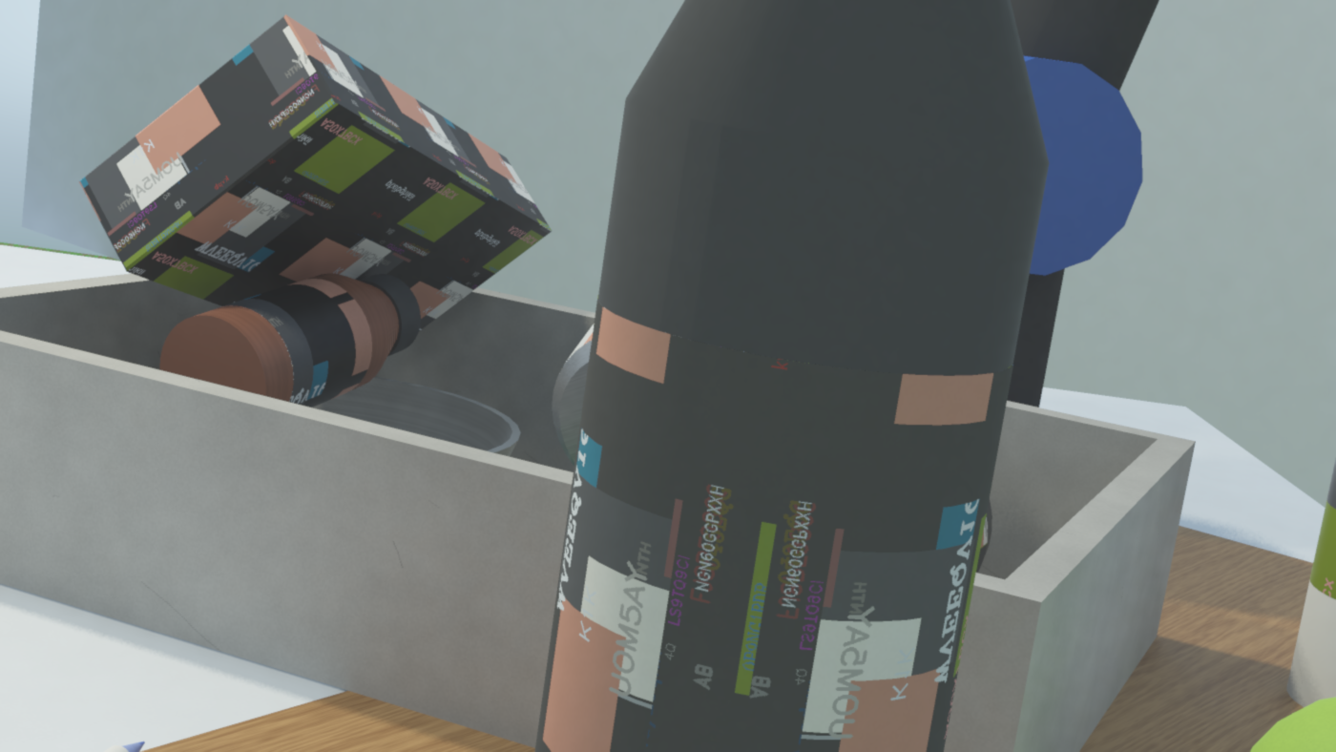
<question>Please tell me the depth of point (209, 749) as seen from the camera. In cm, please.</question>
<answer>50.2 centimeters.</answer>
<question>Please tell me the depth of the box near (309, 184) as seen from the camera. In cm, please.</question>
<answer>65.1 centimeters.</answer>
<question>Please tell me the depth of the bottle near (298, 338) as seen from the camera. In cm, please.</question>
<answer>64.6 centimeters.</answer>
<question>Please tell me the depth of point (464, 439) as seen from the camera. In cm, please.</question>
<answer>74.9 centimeters.</answer>
<question>Please tell me the depth of point (986, 153) as seen from the camera. In cm, please.</question>
<answer>31.9 centimeters.</answer>
<question>Please tell me the depth of point (937, 679) as seen from the camera. In cm, please.</question>
<answer>34.5 centimeters.</answer>
<question>how far away is point (265, 580) from the camera in this shot
In cm, please.</question>
<answer>56.3 centimeters.</answer>
<question>For this image, determine the depth of point (964, 672). In cm, please.</question>
<answer>48.4 centimeters.</answer>
